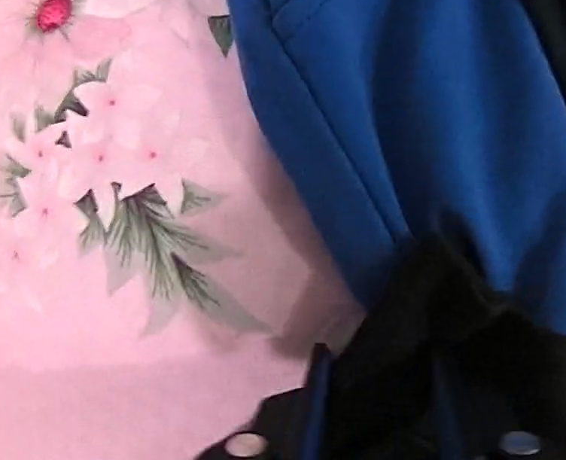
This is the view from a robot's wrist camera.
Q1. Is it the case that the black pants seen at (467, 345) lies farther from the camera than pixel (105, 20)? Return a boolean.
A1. False

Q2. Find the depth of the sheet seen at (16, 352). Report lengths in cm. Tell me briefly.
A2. Estimated at 12.2cm.

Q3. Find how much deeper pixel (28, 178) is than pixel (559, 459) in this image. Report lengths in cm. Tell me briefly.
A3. It's 6.3cm deeper.

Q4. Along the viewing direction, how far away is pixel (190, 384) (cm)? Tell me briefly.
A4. 11.6cm, roughly.

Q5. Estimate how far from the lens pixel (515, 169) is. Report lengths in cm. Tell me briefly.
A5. Roughly 9.8cm from the viewpoint.

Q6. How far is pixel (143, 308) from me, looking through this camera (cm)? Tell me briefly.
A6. About 11.8cm from the camera.

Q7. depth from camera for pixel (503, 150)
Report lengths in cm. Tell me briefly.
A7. About 9.9cm from the camera.

